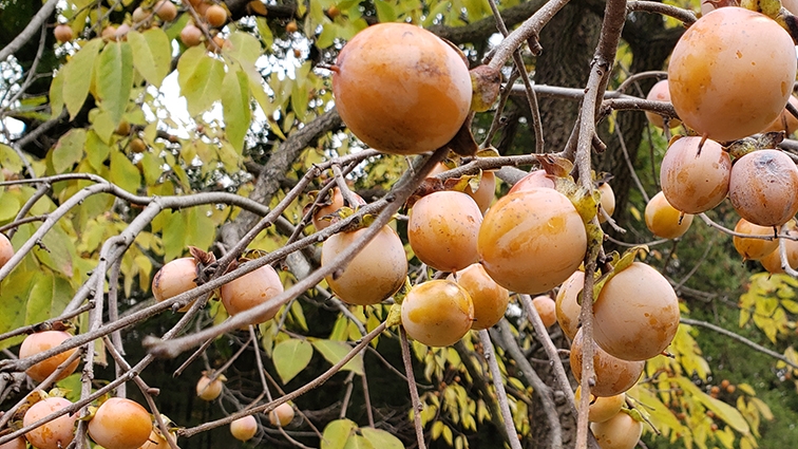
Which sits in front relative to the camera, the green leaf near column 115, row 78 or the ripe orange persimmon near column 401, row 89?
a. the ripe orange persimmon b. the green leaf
a.
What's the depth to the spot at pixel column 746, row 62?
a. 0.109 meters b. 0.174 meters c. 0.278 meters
c.
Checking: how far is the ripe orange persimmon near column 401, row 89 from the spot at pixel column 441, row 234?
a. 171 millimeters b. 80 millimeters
b.
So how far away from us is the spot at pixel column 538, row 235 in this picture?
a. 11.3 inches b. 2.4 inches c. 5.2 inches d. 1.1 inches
a.
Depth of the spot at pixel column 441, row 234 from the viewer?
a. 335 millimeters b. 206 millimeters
a.
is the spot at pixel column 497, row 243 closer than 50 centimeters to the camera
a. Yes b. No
a.
